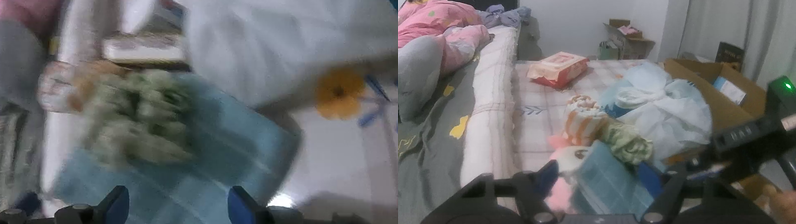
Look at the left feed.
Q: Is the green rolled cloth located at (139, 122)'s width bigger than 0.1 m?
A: Nope
